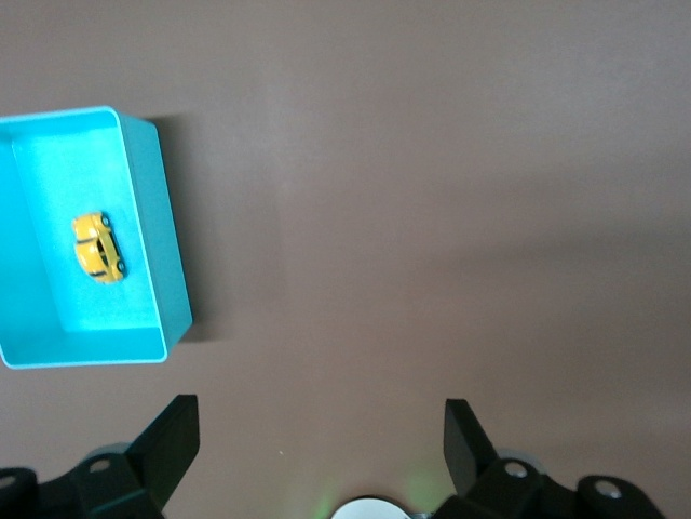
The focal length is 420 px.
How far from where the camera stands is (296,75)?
1.784ft

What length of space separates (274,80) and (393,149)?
0.592 feet

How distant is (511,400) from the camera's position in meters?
0.63

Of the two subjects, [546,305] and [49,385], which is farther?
[49,385]

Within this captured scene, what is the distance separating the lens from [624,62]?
1.671ft

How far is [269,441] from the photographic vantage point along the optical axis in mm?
685

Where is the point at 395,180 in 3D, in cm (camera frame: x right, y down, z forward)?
(6.3, -11.4, 56.6)

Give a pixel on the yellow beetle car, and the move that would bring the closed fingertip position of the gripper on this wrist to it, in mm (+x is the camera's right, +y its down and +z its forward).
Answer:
(98, 247), offset (-346, -87, 427)

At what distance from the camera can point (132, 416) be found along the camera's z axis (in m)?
0.69

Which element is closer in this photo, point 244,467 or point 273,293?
point 273,293

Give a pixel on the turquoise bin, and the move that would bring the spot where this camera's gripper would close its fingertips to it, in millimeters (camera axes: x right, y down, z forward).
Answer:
(165, 254), offset (-236, -75, 396)

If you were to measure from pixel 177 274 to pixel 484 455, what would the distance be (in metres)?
0.56

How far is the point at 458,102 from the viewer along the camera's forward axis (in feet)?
1.76

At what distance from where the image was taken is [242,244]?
60.6 centimetres

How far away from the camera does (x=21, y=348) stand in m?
0.59

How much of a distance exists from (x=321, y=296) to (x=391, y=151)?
227 millimetres

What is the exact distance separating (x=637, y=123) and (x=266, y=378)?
0.62 metres

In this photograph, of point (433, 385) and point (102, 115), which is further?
point (433, 385)

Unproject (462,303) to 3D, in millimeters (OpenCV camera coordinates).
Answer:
(163, 56, 601)
